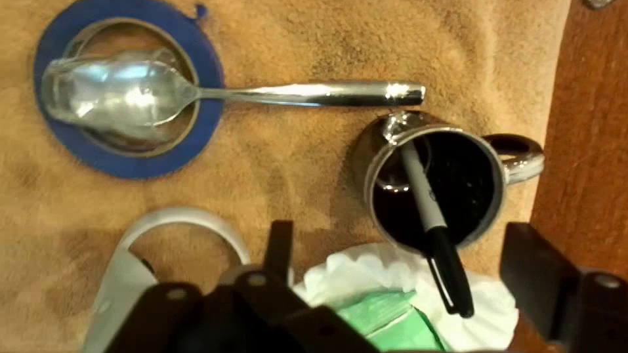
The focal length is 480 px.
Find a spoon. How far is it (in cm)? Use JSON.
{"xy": [121, 92], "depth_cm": 25.7}
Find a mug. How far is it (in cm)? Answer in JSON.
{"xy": [474, 163], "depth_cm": 26.5}
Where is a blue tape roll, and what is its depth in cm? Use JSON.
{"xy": [101, 7], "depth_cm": 26.9}
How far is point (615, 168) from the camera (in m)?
0.35
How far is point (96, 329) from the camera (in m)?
0.27
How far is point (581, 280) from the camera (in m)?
0.12
